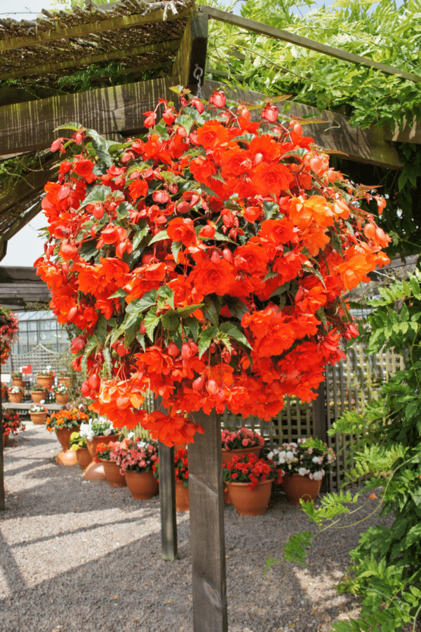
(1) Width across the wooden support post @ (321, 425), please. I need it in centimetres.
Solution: 9.4
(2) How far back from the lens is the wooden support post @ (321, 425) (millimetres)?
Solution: 4364
